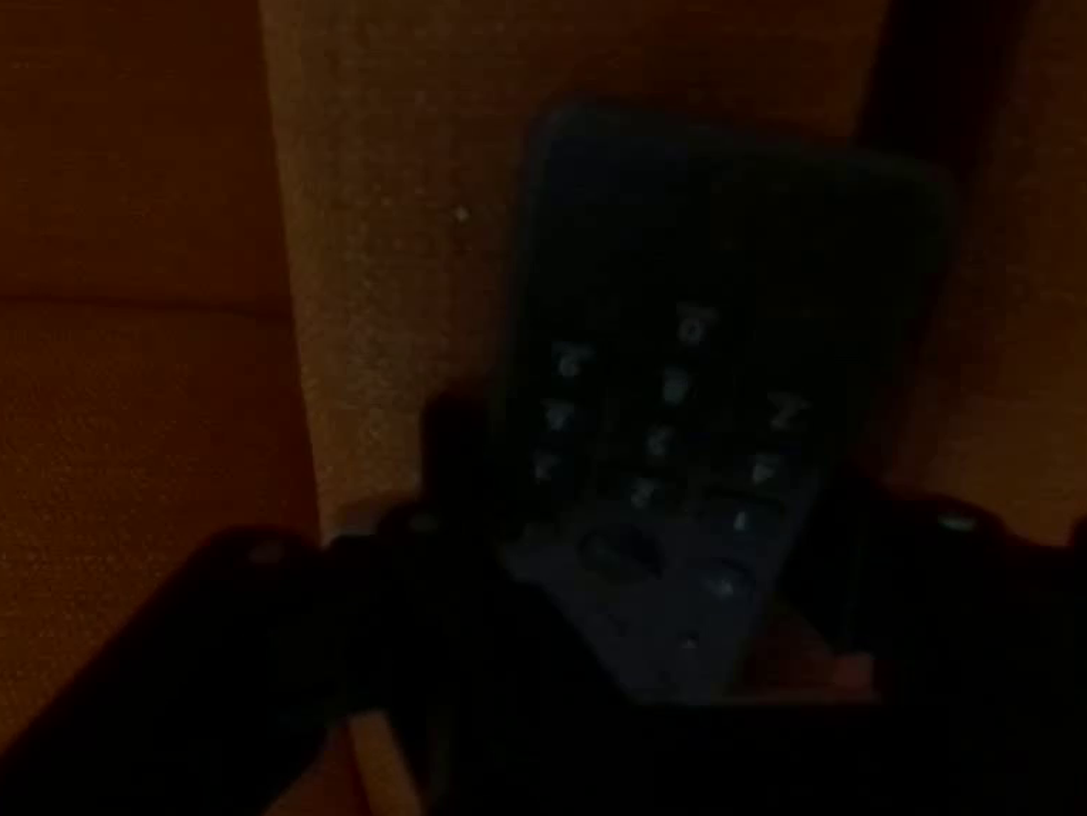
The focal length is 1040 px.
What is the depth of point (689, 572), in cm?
14.7
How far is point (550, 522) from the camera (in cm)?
14.7
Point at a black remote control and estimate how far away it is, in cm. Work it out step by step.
Position in the image: (728, 253)
Edges: (499, 379), (852, 445)
Size in the image = sqrt((852 - 499)^2 + (445 - 379)^2) = 359 px
Actual size: about 4.5 cm
Depth = focal length * actual size / size in the image = 1040 * 4.5 / 359 = 13.0 cm
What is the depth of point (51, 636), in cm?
28.2
